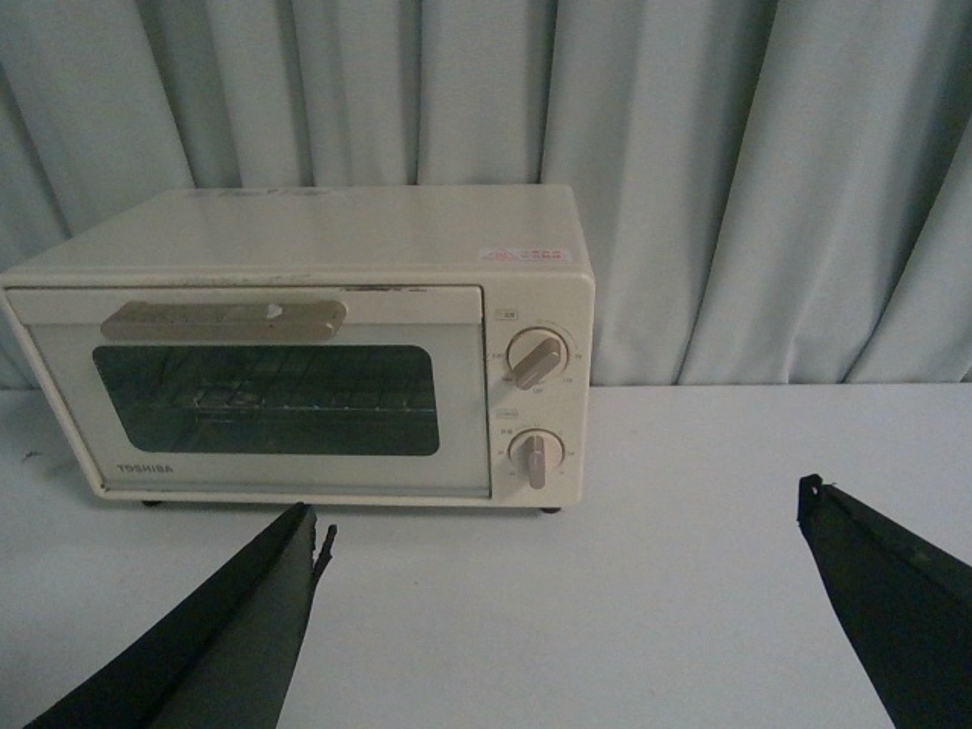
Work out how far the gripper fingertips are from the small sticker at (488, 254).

0.262 metres

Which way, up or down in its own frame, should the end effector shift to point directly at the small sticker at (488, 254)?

down

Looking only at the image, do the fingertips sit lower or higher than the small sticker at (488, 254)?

lower

